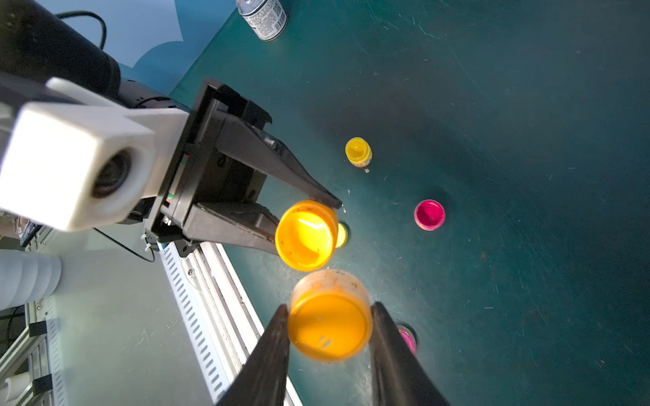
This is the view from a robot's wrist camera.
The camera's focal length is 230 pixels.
camera to the spot at (240, 152) distance pls
It's about 5.5 inches away.
what depth is the lid at pixel (330, 323) at
It's about 3.4 inches away.
I want the one farther from the camera, the spot at (136, 46) or the spot at (363, 291).
The spot at (136, 46), I'd say.
Tell me the distance from the viewpoint to the spot at (191, 172).
Maybe 5.6 inches.
So how far is the spot at (240, 152) from the lid at pixel (330, 323)?
Roughly 4.0 inches in a straight line.
